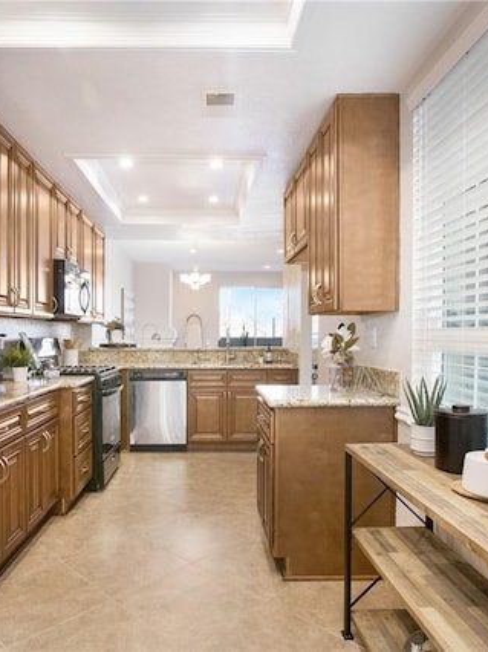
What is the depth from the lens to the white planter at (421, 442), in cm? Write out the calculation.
Edge pixels: (421, 425), (422, 456)
Physical size across the view ≈ 11.5 cm
Size in the image = √((422 − 421)² + (456 − 425)²) = 31 px
Focal length ≈ 450 px
Depth = focal length × physical size / size in the image = 450 × 11.5 / 31 = 166.9 cm
